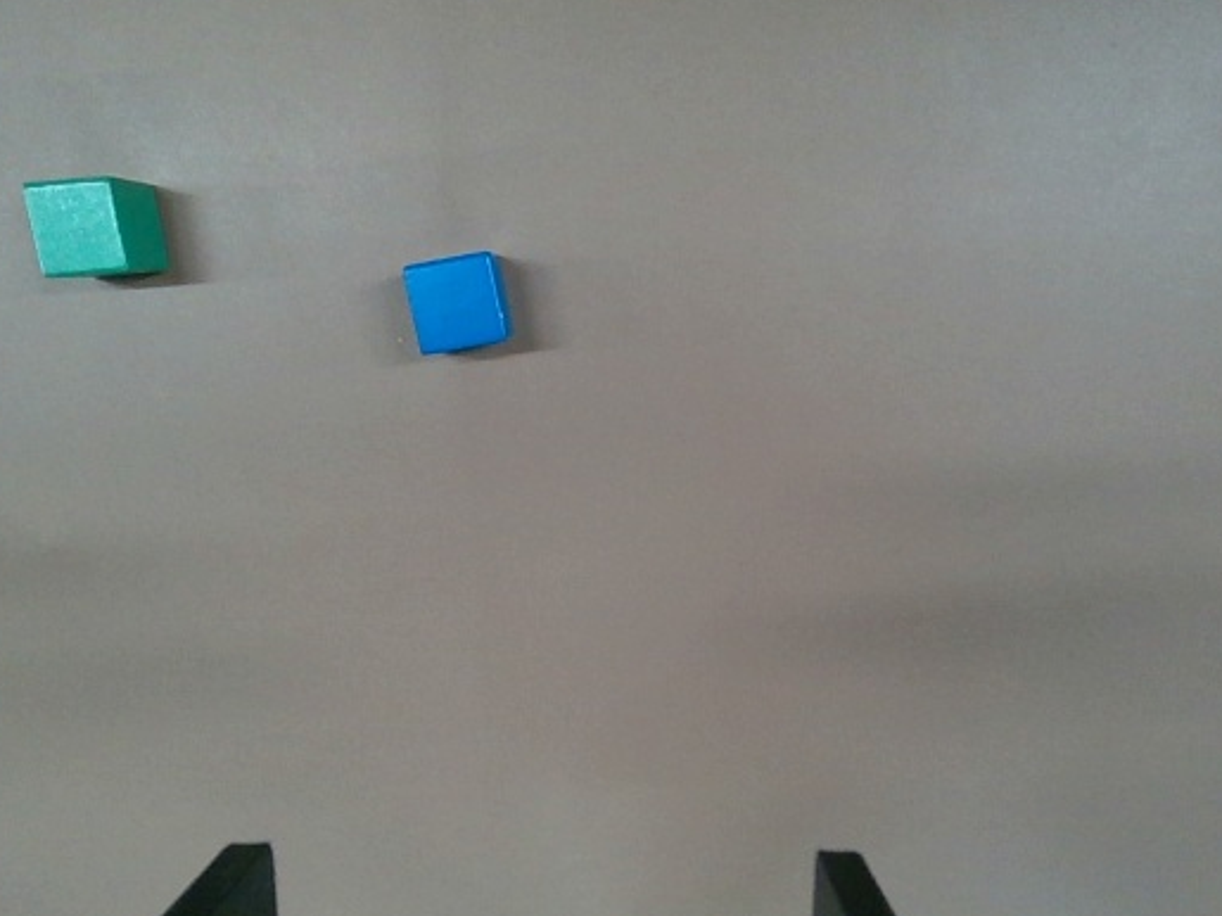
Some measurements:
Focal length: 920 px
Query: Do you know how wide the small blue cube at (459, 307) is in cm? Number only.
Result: 5.1
